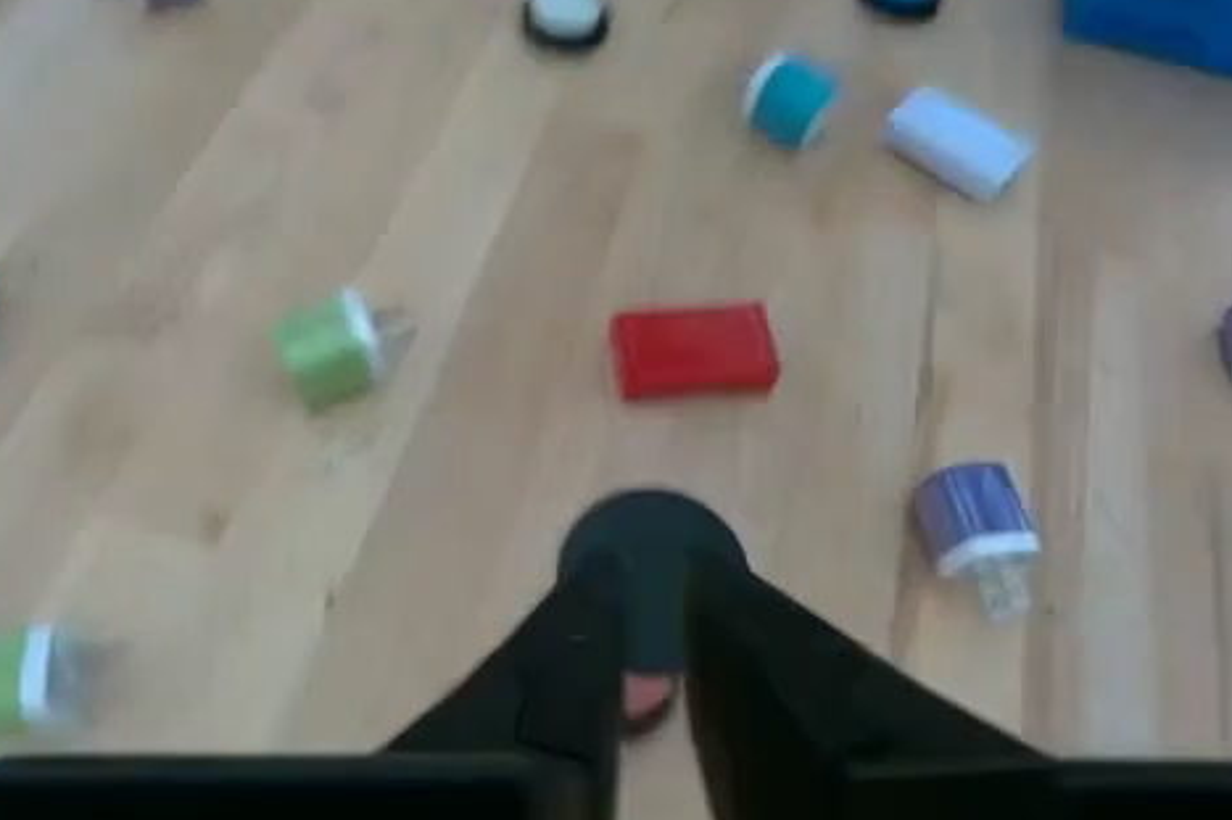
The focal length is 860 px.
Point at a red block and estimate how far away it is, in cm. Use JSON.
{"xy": [689, 349], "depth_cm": 32.8}
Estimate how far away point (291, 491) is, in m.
0.305
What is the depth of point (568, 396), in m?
0.333
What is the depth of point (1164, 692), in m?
0.293
